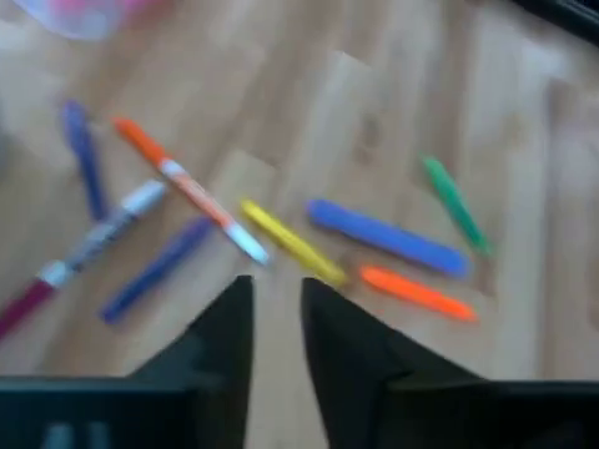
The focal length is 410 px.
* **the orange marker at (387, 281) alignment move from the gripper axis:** 8.5 cm to the right and 7.2 cm down
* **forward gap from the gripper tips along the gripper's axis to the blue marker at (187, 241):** 13.8 cm
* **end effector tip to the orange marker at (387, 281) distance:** 18.7 cm
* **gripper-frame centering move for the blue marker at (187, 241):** 4.8 cm to the left and 3.8 cm down
